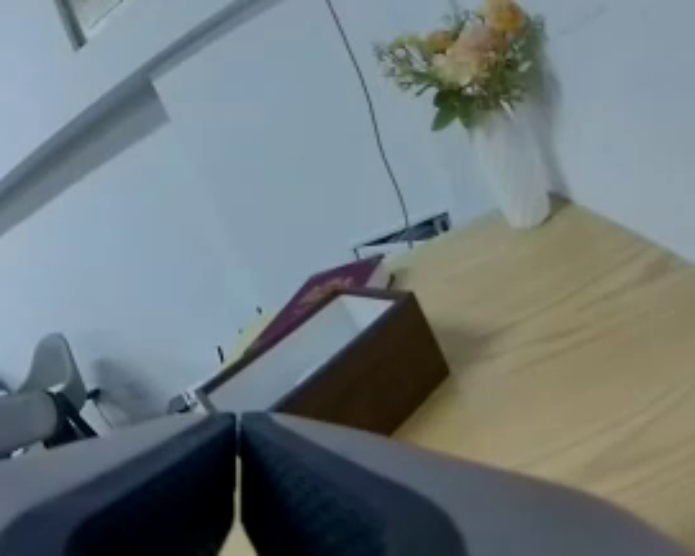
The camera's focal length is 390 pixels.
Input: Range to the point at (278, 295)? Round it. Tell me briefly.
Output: Depth: 126 cm.
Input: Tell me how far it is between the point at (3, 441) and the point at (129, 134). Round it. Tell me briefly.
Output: About 133 cm.
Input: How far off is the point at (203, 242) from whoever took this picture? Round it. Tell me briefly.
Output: 128 cm from the camera.
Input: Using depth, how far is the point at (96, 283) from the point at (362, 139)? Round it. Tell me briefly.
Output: Around 119 cm, point to point.
